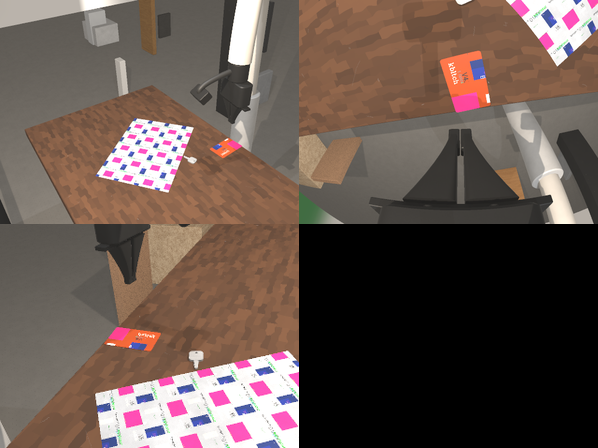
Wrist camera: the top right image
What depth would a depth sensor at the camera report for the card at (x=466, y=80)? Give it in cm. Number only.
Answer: 22.3
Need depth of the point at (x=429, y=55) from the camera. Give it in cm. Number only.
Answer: 20.5
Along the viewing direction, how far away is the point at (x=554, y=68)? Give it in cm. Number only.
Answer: 20.4
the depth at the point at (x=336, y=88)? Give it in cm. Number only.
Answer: 23.4
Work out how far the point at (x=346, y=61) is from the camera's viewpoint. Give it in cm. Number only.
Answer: 20.8
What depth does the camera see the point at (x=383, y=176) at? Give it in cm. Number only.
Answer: 171.3
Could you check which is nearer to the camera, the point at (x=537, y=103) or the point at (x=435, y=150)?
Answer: point at (x=537, y=103)
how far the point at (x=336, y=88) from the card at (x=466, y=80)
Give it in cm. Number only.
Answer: 21.2
